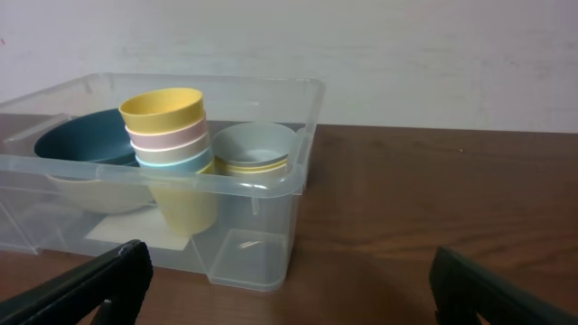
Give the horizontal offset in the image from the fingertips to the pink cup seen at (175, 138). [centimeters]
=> 9.8 centimeters left.
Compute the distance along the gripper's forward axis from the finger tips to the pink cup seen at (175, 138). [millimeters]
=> Roughly 168 millimeters.
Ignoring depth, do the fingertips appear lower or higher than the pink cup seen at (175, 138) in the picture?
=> Lower.
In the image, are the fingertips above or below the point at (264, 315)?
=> Above.
